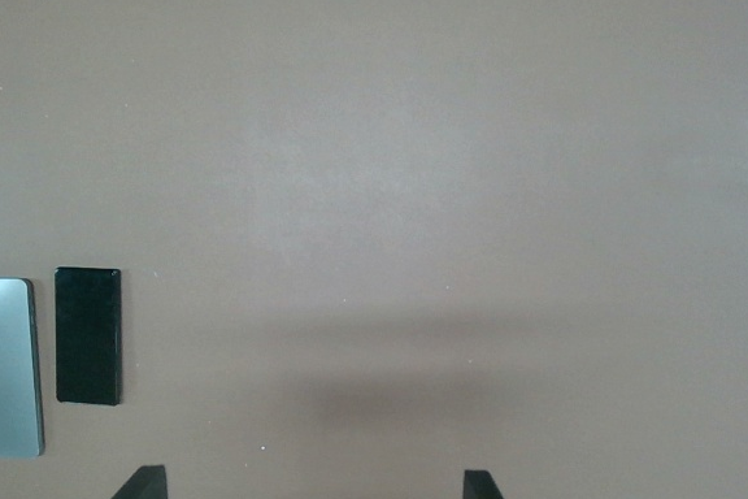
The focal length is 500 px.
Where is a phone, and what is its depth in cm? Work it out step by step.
Pixel: (90, 334)
Edges: (88, 268), (88, 403)
Span in pixels = 403 - 268 = 135 px
Actual span: about 15.6 cm
Distance = focal length * actual span / span in pixels = 500 * 15.6 / 135 = 57.8 cm
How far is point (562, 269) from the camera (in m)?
0.549
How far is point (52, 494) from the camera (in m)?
0.597
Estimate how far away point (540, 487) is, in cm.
57.9
